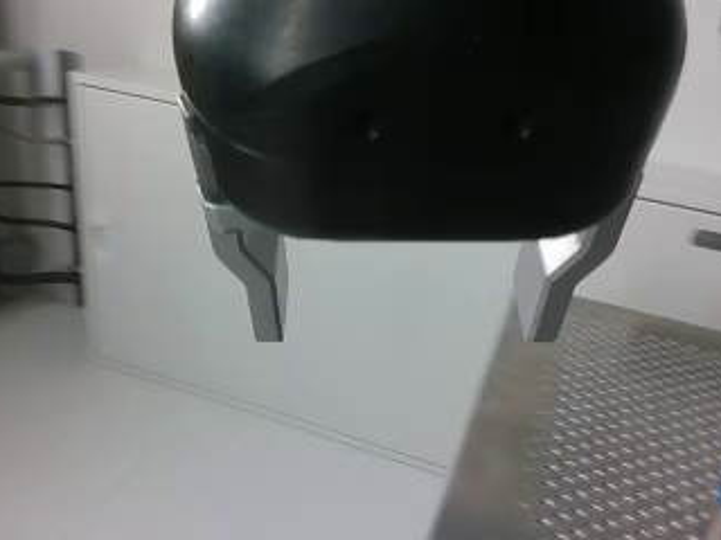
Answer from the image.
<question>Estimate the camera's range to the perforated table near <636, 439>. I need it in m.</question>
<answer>~0.53 metres.</answer>
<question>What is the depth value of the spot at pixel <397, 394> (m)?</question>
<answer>~1.44 metres.</answer>
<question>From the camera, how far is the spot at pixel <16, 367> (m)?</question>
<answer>~1.63 metres.</answer>
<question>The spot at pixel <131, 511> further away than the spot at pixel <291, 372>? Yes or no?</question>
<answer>No.</answer>
